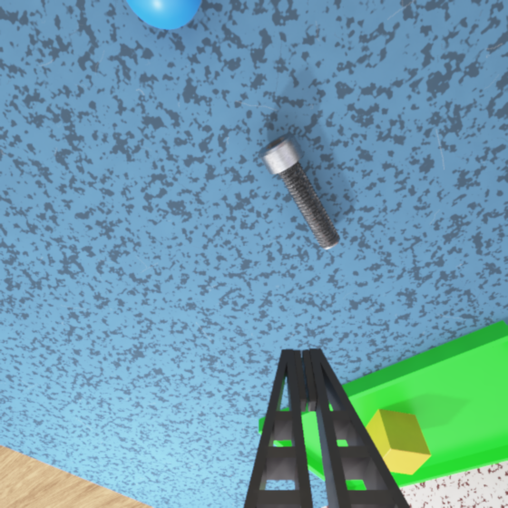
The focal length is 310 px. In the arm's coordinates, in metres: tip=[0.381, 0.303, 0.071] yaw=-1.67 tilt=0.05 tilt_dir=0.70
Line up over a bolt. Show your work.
Bolt: pixel (299, 187)
Spot straight below the gripper: (286, 200)
Error right in the image ≈ 0.008 m
Error up in the image ≈ 0.017 m
Image right, in the arm's axes = (cos(yaw), sin(yaw)) = (cos(-1.67), sin(-1.67)) = (-0.099, -0.995)
Image up, in the arm's axes = (-sin(yaw), cos(yaw)) = (0.995, -0.099)
Move = error right × image right + error up × image up = 0.008 × (-0.099, -0.995) + 0.017 × (0.995, -0.099) = (0.016, -0.010) m
Goal = tip + move = (0.381, 0.303) + (0.016, -0.010) = (0.397, 0.293) m
Distance to move = √(0.016² + (-0.010)²) = 0.019 m
Lined up to begin with (within 0.02 m)? 0.019 < 0.02, so yes
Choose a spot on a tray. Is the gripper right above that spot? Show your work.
Tray: pixel (439, 403)
Spot straight below the gripper: (286, 200)
Error right in the image ≈ 0.171 m
Error up in the image ≈ -0.235 m
Image right, in the arm's axes = (cos(yaw), sin(yaw)) = (cos(-1.67), sin(-1.67)) = (-0.099, -0.995)
Image up, in the arm's axes = (-sin(yaw), cos(yaw)) = (0.995, -0.099)
Move = error right × image right + error up × image up = 0.171 × (-0.099, -0.995) + (-0.235) × (0.995, -0.099) = (-0.251, -0.147) m
Goal = tip + move = (0.381, 0.303) + (-0.251, -0.147) = (0.130, 0.156) m
Distance to move = √((-0.251)² + (-0.147)²) = 0.291 m
Lined up (within 0.02 m)? 0.291 ≥ 0.02, so no
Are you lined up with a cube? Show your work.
Cube: pixel (398, 440)
Spot straight below the gripper: (286, 200)
Error right in the image ≈ 0.119 m
Error up in the image ≈ -0.250 m
Image right, in the arm's axes = (cos(yaw), sin(yaw)) = (cos(-1.67), sin(-1.67)) = (-0.099, -0.995)
Image up, in the arm's axes = (-sin(yaw), cos(yaw)) = (0.995, -0.099)
Move = error right × image right + error up × image up = 0.119 × (-0.099, -0.995) + (-0.250) × (0.995, -0.099) = (-0.261, -0.094) m
Goal = tip + move = (0.381, 0.303) + (-0.261, -0.094) = (0.120, 0.209) m
Distance to move = √((-0.261)² + (-0.094)²) = 0.277 m
Lined up (within 0.02 m)? 0.277 ≥ 0.02, so no
